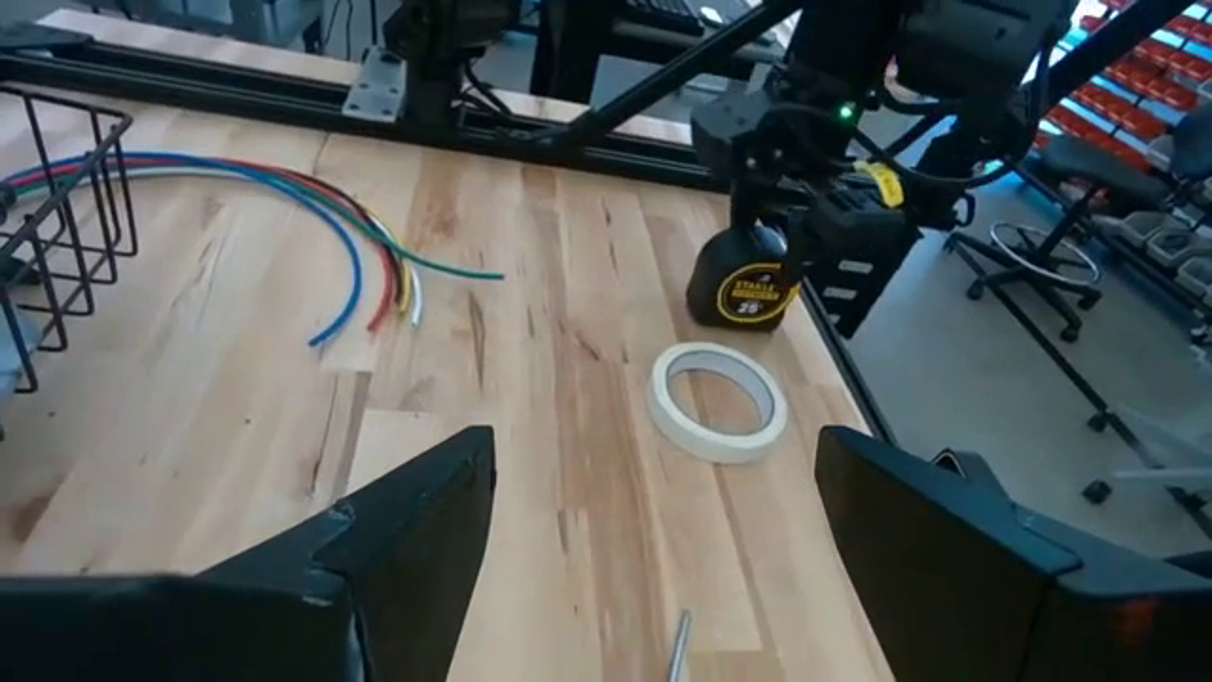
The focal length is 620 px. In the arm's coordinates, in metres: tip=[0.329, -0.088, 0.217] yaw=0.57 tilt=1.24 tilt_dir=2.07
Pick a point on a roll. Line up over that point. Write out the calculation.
Roll: pixel (726, 448)
Going straight down, the gripper lands: below the image
Error right in the image ≈ 0.110 m
Error up in the image ≈ 0.196 m
Image right, in the arm's axes = (cos(yaw), sin(yaw)) = (cos(0.57), sin(0.57)) = (0.842, 0.540)
Image up, in the arm's axes = (-sin(yaw), cos(yaw)) = (-0.540, 0.842)
Move = error right × image right + error up × image up = 0.110 × (0.842, 0.540) + 0.196 × (-0.540, 0.842) = (-0.013, 0.224) m
Goal = tip + move = (0.329, -0.088) + (-0.013, 0.224) = (0.316, 0.136) m
Length of the move = √((-0.013)² + 0.224²) = 0.224 m
Already lined up (within 0.02 m)? 0.224 ≥ 0.02, so no
